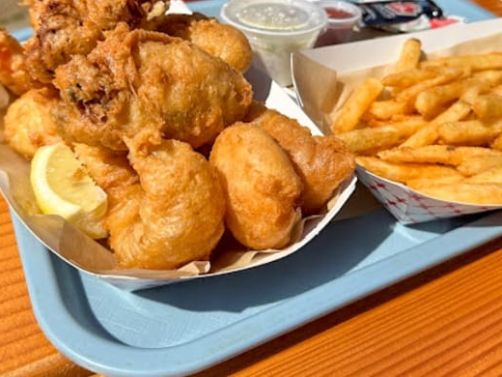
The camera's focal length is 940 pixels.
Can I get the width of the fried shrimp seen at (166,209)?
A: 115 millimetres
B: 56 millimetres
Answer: B: 56 millimetres
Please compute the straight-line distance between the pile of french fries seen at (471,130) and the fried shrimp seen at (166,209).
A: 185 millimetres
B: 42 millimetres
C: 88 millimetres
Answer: A: 185 millimetres
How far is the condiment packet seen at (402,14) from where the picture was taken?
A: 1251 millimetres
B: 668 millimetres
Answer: B: 668 millimetres
